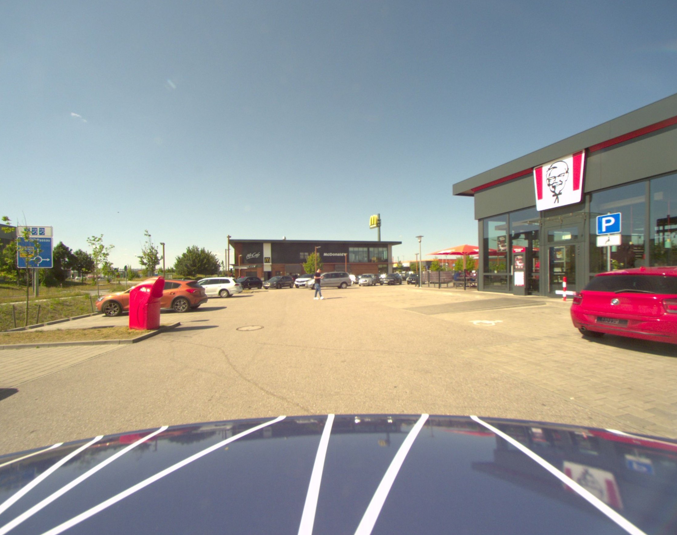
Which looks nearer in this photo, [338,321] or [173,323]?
[338,321]

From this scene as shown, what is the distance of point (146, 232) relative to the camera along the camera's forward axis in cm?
2607

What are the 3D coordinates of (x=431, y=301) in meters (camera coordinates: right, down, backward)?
(4.54, 1.69, -13.79)

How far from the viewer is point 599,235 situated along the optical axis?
9.39 metres

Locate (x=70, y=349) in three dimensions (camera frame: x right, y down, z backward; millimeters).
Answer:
(-6271, 1912, -6246)

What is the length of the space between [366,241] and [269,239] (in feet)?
75.7

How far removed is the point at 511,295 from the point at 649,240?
5524 millimetres

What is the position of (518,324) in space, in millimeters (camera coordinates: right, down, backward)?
(5057, 1620, -7942)

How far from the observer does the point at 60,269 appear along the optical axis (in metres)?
56.9

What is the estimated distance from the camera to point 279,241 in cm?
6151

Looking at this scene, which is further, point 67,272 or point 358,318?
point 67,272

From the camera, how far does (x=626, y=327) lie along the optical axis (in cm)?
466

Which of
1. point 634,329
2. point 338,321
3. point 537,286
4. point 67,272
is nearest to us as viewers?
point 634,329

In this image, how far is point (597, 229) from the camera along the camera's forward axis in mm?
8951

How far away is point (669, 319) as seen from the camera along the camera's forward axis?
4.31 m

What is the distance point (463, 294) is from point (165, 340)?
13951 millimetres

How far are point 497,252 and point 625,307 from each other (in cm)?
7944

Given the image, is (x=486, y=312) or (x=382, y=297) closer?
(x=486, y=312)

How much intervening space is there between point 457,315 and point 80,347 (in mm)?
10695

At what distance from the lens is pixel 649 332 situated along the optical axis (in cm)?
440

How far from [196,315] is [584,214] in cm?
1608

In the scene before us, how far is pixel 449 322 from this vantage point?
848cm

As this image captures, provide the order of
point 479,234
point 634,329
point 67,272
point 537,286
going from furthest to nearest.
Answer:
point 67,272 → point 479,234 → point 537,286 → point 634,329
